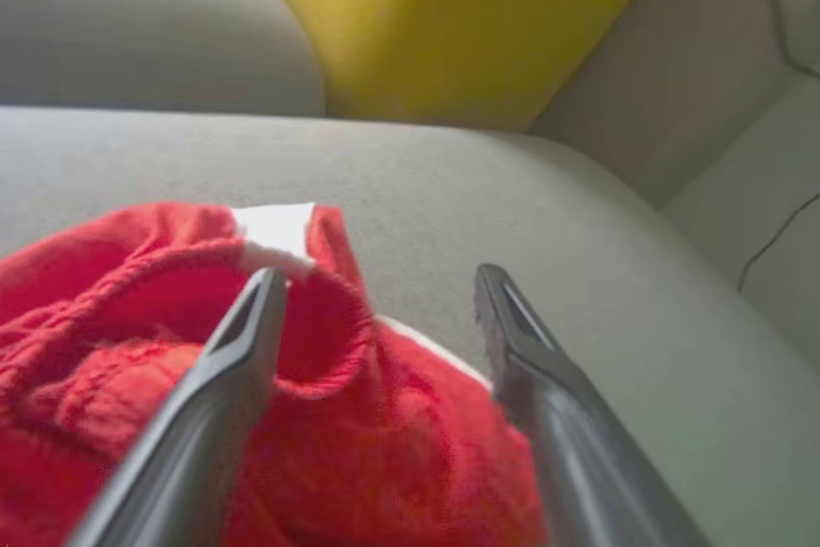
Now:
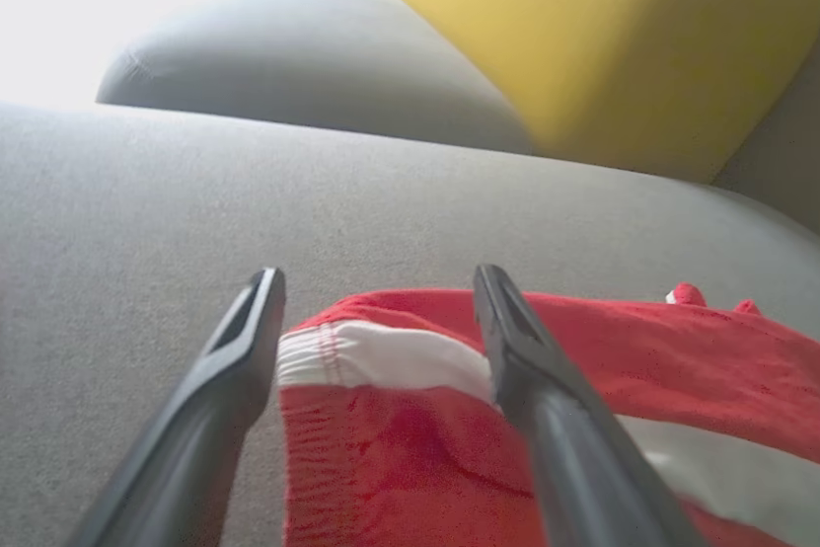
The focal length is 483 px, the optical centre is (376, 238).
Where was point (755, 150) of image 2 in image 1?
[581, 87]
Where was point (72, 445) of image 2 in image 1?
out of view
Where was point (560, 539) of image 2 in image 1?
on the gripper
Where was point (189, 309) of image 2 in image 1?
out of view
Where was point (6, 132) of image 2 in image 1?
out of view
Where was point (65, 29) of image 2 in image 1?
out of view
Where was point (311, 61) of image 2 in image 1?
out of view
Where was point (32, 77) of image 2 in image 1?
out of view
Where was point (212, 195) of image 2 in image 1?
out of view
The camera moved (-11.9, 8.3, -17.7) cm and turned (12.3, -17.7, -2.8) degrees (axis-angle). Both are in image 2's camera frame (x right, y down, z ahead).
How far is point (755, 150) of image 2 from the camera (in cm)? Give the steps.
In image 1: (581, 87)
Lens distortion: too large to triangulate
Depth by eye ≈ 74.6 cm
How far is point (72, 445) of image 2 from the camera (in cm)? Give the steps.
In image 1: out of view, so can't triangulate
Depth by eye ≈ 16.0 cm
